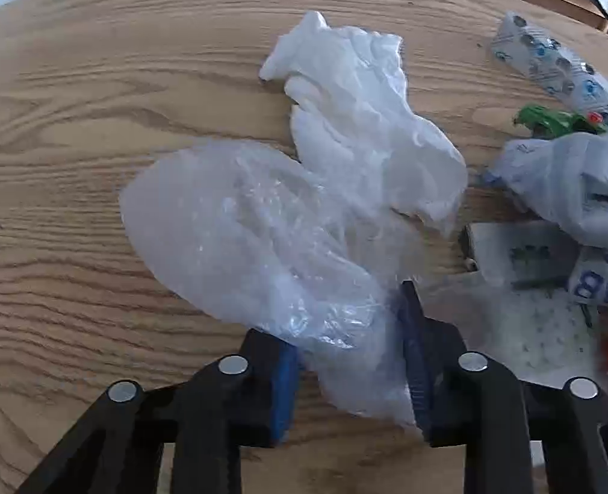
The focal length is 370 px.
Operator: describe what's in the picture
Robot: A black two-jaw gripper is at a crumpled clear plastic bag on a wood-grain table, with a crumpled white item behind it and assorted clutter on the right.
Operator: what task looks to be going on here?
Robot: picking up a plastic bag
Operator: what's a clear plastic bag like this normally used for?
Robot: holding or packing items
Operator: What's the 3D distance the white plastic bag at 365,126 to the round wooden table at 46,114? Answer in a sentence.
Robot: My estimate is 185mm.
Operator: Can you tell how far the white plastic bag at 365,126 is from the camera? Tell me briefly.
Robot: 143mm or so.
